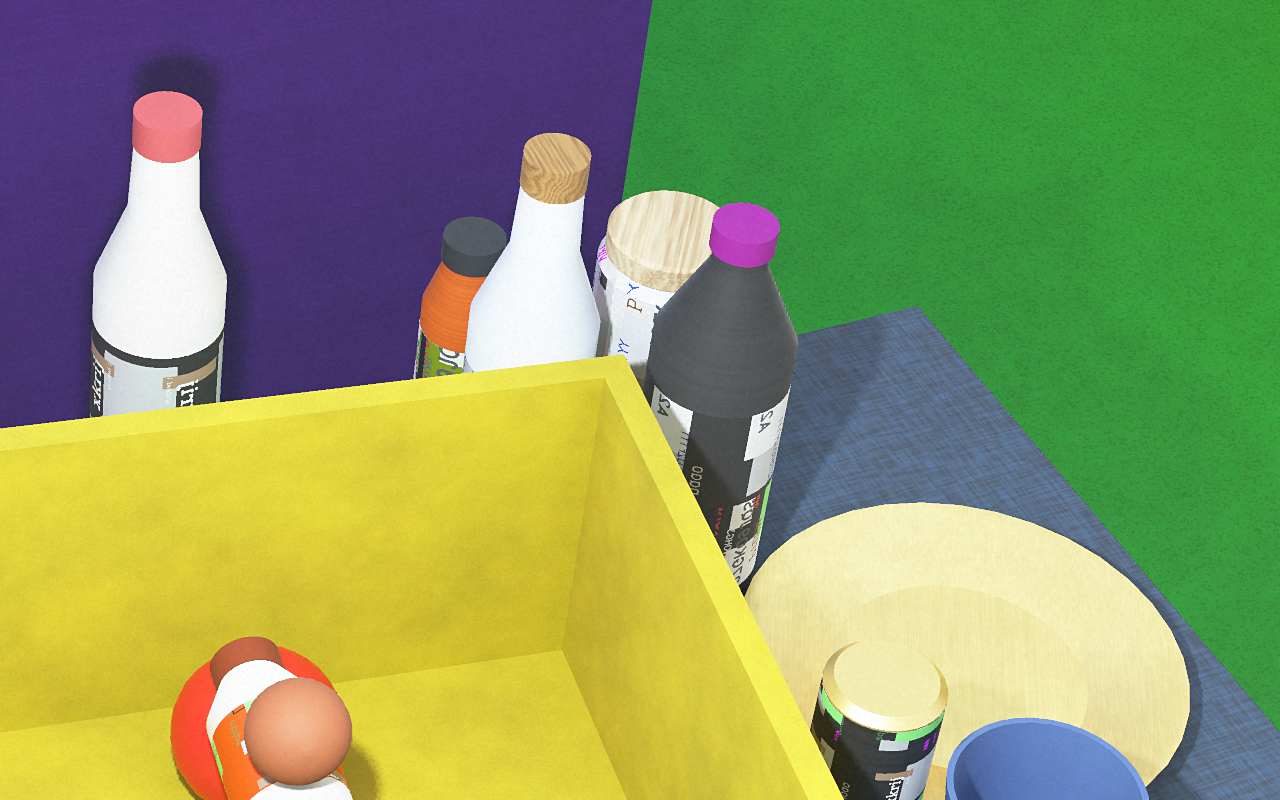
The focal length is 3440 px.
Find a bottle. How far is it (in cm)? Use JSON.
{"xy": [726, 379], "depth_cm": 153.7}
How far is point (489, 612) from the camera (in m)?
1.569
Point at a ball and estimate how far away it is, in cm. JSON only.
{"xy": [297, 731], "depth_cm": 134.1}
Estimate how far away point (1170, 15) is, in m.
3.463
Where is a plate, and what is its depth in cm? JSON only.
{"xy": [979, 624], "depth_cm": 165.2}
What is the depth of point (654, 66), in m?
3.281
